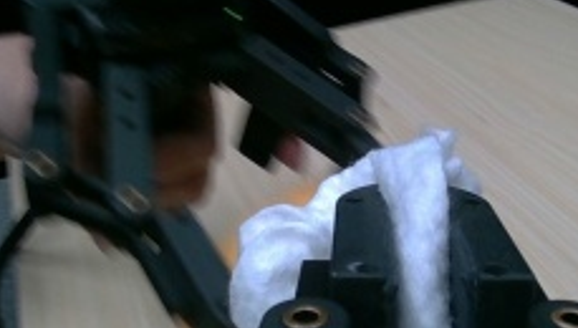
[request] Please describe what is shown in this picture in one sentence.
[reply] A black gripper in the foreground is against a piece of crumpled white cloth-like material, while a blurred black mechanical device and part of a person's hand appear to the left above a light wood-grain surface.
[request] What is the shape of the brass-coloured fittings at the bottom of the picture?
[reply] Round, ring-like
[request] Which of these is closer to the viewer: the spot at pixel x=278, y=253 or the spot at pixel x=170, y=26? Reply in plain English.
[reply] Looking at the spot at pixel x=278, y=253 and the spot at pixel x=170, y=26, the camera sits closer to the spot at pixel x=278, y=253.
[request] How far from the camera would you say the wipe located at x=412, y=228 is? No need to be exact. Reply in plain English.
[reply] The wipe located at x=412, y=228 is at a depth of 9 cm.
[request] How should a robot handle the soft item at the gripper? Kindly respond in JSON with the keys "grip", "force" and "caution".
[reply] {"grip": "pinch a fold of the material between the jaws", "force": "light to moderate, as the material is soft and deformable", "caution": "move slowly and keep loose folds from catching on nearby mechanical parts"}
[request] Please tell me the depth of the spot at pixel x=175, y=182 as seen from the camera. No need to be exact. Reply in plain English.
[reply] The camera's distance to the spot at pixel x=175, y=182 comes out to 21 cm.
